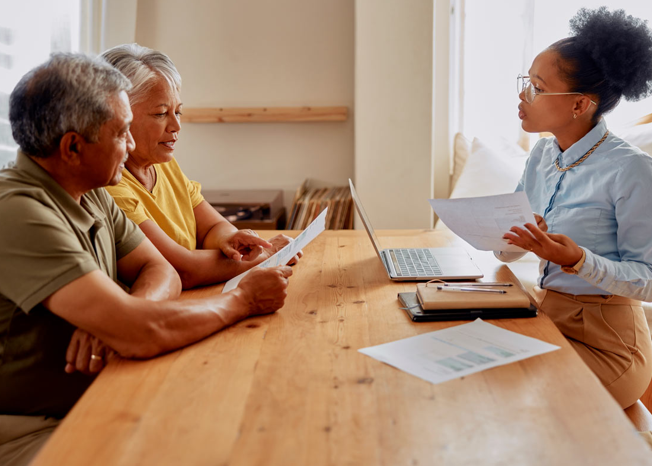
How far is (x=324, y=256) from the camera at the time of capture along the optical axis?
1.90 m

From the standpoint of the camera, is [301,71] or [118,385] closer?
[118,385]

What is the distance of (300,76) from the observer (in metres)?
3.77

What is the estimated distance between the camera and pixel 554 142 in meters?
1.78

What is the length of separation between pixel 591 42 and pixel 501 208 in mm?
572

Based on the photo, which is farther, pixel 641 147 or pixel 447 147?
pixel 447 147

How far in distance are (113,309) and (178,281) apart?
0.43m

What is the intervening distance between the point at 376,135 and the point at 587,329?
6.71 feet

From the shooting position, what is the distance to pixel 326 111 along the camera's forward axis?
370 centimetres

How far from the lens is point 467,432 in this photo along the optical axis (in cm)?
84

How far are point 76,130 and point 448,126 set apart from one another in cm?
289

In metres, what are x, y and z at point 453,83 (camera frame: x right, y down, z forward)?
(0.78, -0.91, 3.75)

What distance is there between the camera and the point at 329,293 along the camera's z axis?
150 centimetres

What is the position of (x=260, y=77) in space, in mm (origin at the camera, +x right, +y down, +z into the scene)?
(-405, -958, 3781)

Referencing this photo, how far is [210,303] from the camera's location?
4.10ft

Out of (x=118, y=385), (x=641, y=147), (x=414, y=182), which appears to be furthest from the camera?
(x=414, y=182)

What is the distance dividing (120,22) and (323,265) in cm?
257

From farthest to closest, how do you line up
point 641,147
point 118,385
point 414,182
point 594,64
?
point 414,182 → point 641,147 → point 594,64 → point 118,385

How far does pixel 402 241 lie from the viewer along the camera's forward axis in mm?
2099

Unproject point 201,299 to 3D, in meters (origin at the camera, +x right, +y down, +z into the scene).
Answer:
(-0.26, 0.14, 1.27)

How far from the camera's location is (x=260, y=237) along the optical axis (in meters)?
2.04

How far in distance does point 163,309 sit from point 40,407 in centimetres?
32

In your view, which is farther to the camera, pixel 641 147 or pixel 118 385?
pixel 641 147
